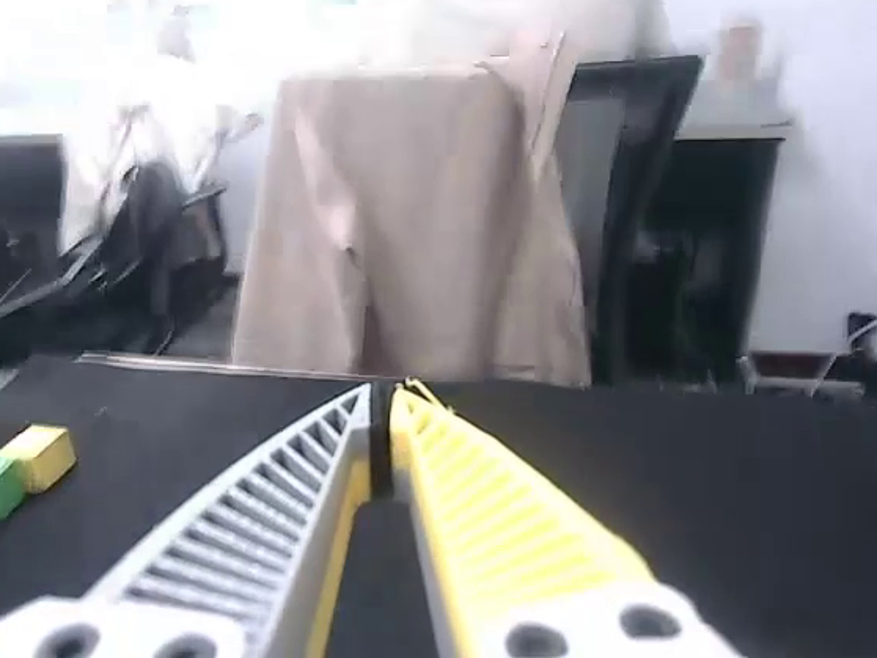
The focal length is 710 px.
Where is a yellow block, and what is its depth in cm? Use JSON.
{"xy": [38, 454], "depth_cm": 49.1}
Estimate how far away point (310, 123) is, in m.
0.721
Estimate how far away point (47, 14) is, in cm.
146.8
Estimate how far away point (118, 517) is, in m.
0.468
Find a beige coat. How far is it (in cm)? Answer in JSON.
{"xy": [401, 219], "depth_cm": 73.4}
